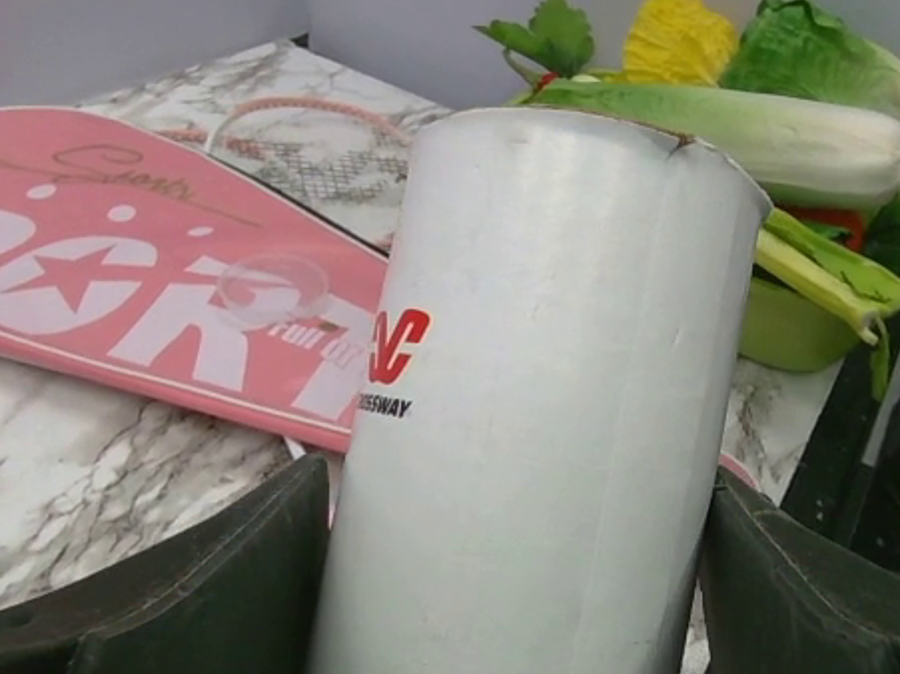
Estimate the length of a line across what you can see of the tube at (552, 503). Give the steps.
Real size ≈ 5.5 cm
Edges: (346, 465), (700, 531)
Size in pixels = √((700 - 346)² + (531 - 465)²) = 360 px
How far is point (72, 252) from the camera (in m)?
0.502
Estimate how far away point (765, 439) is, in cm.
53.1
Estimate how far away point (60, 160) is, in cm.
58.5
